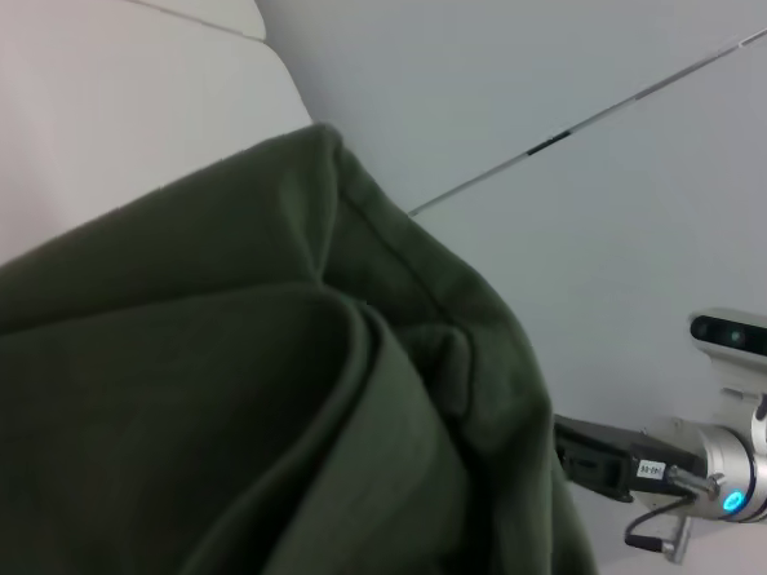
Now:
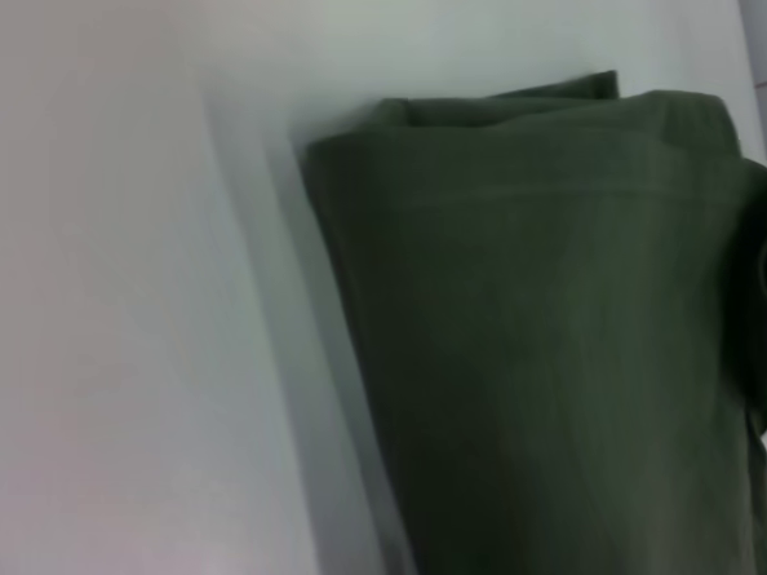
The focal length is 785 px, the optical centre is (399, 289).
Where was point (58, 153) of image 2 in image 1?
out of view
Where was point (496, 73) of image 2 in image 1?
out of view
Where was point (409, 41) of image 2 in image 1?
out of view
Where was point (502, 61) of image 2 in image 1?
out of view
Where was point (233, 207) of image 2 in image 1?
out of view
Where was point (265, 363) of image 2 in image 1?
out of view
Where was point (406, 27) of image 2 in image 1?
out of view
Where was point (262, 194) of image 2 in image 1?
out of view
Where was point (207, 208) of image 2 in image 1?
out of view
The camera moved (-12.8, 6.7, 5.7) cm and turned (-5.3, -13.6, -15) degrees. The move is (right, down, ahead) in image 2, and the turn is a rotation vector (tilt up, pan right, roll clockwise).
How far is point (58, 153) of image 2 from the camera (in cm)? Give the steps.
In image 1: out of view, so can't triangulate
Estimated depth ≈ 15.0 cm
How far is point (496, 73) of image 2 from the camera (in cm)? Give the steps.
In image 1: out of view, so can't triangulate
Estimated depth ≈ 28.5 cm
